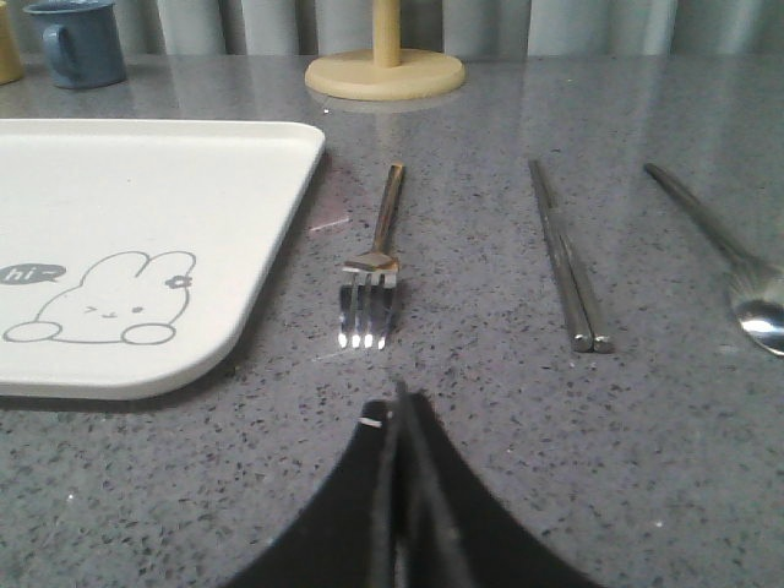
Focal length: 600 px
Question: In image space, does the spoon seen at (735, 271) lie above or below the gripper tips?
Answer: In the 2D image, the spoon seen at (735, 271) is above the gripper tips.

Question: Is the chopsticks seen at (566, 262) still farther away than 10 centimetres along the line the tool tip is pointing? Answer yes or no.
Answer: Yes

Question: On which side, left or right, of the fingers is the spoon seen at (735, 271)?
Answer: Right for the spoon seen at (735, 271).

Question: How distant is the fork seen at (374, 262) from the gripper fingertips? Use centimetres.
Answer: 13.2 centimetres away.

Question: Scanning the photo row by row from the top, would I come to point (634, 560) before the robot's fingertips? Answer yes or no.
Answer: No.

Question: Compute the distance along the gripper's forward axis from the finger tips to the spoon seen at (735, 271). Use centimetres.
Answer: 15.8 centimetres along the approach axis.

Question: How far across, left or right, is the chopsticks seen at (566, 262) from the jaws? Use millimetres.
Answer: 77 millimetres right, approximately.

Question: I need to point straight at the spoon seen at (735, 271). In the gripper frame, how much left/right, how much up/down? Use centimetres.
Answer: The gripper should go 15.0 centimetres right and 2.0 centimetres down.

